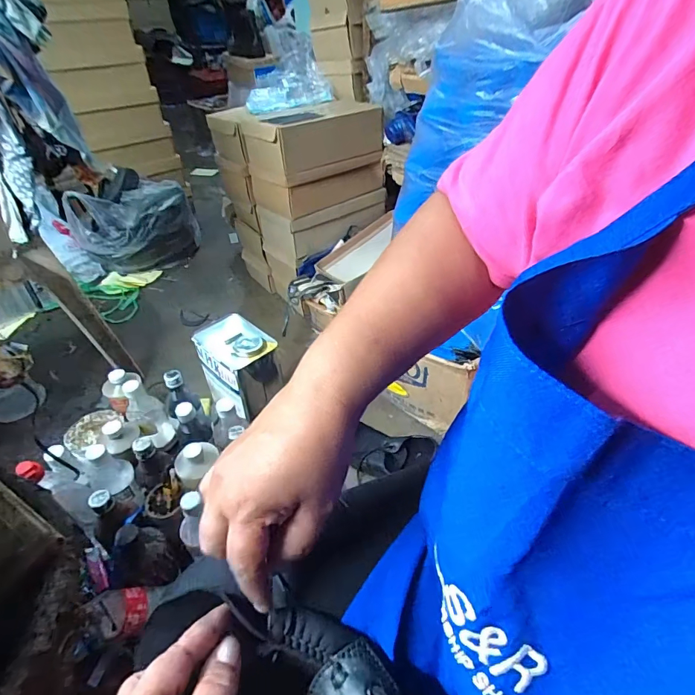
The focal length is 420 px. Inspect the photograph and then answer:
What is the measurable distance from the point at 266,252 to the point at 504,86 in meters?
0.753

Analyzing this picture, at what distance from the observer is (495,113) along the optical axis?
25.29 inches

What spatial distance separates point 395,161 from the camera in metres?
1.031

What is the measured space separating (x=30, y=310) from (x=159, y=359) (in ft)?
1.659

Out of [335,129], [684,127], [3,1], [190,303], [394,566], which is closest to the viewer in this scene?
[684,127]

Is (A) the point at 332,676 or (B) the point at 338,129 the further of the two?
(B) the point at 338,129

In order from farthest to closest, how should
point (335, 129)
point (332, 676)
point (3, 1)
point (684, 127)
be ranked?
1. point (335, 129)
2. point (3, 1)
3. point (332, 676)
4. point (684, 127)

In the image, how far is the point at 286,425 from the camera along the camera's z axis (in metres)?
0.252

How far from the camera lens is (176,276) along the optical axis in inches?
56.54

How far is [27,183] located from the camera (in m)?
0.730

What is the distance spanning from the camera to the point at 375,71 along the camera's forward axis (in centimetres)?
104.2

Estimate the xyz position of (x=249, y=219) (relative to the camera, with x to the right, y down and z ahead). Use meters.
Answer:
(-0.284, -0.373, 1.208)

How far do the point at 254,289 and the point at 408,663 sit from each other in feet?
3.982

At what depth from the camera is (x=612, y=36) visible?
17.3 centimetres

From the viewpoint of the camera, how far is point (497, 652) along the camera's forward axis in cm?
14.1

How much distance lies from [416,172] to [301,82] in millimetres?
632

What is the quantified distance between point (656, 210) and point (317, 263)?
0.963 meters

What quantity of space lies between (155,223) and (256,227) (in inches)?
16.92

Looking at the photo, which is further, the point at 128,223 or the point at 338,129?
the point at 128,223

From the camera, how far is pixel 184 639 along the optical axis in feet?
0.762

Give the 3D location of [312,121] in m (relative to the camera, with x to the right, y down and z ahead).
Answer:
(-0.081, -0.519, 0.956)

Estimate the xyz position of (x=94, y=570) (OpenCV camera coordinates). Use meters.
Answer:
(-0.388, 0.341, 0.638)
